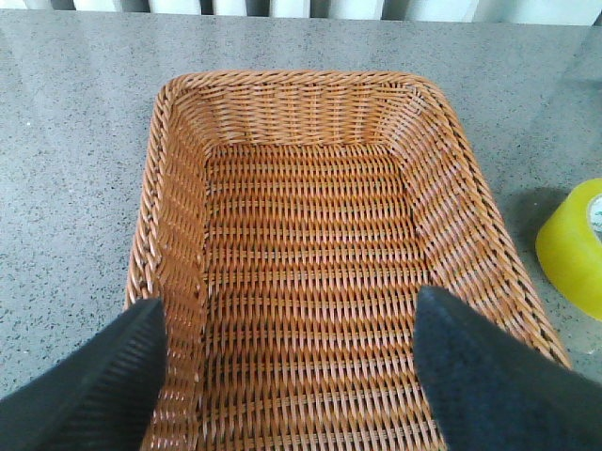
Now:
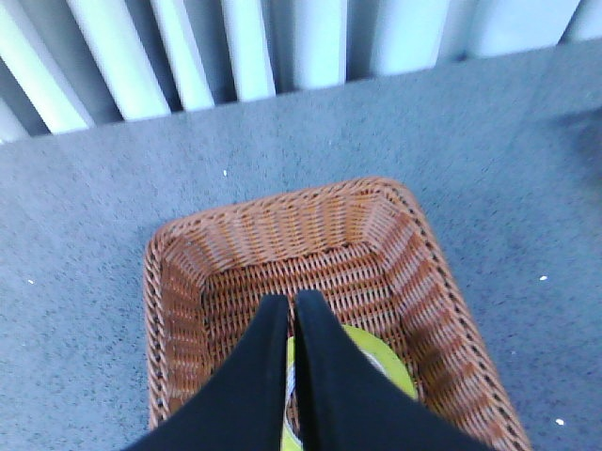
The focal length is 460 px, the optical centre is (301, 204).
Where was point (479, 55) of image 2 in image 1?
[514, 22]
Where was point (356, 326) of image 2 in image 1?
[364, 213]
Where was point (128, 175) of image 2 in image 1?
[148, 54]
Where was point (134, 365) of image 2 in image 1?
[123, 212]
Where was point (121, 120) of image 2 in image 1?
[150, 12]
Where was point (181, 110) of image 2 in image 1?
[211, 14]
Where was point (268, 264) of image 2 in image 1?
[280, 146]
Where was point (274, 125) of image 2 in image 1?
[303, 41]
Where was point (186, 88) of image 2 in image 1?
out of view
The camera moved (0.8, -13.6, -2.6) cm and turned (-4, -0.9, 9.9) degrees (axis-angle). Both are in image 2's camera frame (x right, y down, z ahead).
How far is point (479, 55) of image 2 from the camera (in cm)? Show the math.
Same point in image 1: (514, 22)
Lens distortion: small
Without the rotation = (514, 22) rotated by (4, 0.9, -9.9) degrees = (491, -54)
Disparity in y = -54 - 55 = -109 px
Pixels from centre = -54 - 204 = -258 px
Depth = (focal length × move down - pixels from centre × move ahead) / disparity = (460 × (-13.6) - (-258) × (-2.6)) / (-109) = (-6256 - 670.8) / (-109) = -6926.8 / (-109) = 63.5 cm
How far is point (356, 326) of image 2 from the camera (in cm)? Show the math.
Same point in image 1: (364, 213)
Lens distortion: small
Without the rotation = (364, 213) rotated by (4, 0.9, -9.9) degrees = (369, 169)
Disparity in y = 169 - 326 = -157 px
Pixels from centre = 169 - 204 = -35 px
Depth = (focal length × move down - pixels from centre × move ahead) / disparity = (460 × (-13.6) - (-35) × (-2.6)) / (-157) = (-6256 - 91) / (-157) = -6347 / (-157) = 40.4 cm
